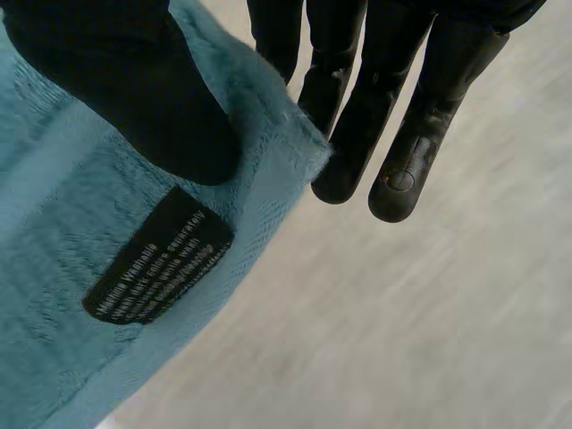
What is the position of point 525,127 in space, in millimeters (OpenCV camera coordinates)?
(329, -115, 474)

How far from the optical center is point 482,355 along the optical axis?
0.48m

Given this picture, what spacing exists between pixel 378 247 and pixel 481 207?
149 millimetres

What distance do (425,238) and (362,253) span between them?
3.54 inches

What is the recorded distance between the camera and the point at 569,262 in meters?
0.47

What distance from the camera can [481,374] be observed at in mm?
481

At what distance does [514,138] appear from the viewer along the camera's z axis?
0.47 meters

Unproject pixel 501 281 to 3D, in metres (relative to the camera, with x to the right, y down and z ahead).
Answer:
(0.299, 0.095, 0.478)

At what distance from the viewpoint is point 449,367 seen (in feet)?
1.60

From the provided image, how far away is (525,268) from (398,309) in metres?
0.18

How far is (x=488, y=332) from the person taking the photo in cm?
48.0

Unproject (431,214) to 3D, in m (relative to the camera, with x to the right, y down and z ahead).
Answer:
(0.206, 0.004, 0.489)

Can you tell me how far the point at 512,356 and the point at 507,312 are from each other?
0.06 meters

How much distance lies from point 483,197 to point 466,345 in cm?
20.5

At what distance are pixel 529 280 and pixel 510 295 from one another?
32 millimetres

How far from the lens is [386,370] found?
1.637 ft

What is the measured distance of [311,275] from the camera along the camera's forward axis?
50.9 cm

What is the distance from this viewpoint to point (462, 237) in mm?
484
